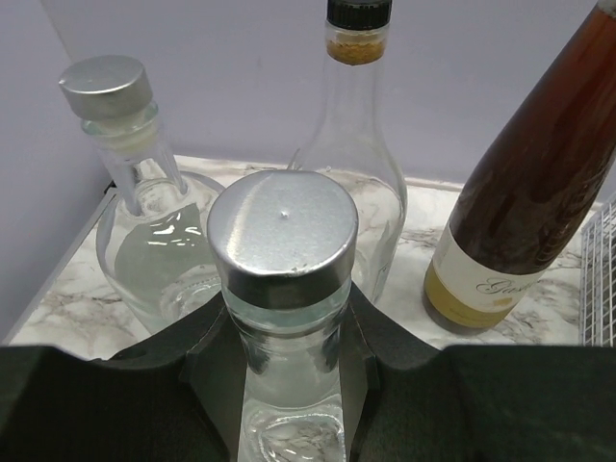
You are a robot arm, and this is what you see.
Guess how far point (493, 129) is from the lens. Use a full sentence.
The range from the camera to point (493, 129) is 40 centimeters.
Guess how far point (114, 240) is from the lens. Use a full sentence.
The range from the camera to point (114, 240) is 21 centimeters.
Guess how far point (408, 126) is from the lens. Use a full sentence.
The range from the camera to point (408, 126) is 42 centimeters.
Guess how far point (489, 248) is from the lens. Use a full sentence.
The range from the camera to point (489, 248) is 24 centimeters.
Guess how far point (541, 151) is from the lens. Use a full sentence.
The range from the camera to point (541, 151) is 20 centimeters.
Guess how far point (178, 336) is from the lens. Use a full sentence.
The range from the camera to point (178, 336) is 9 centimeters.
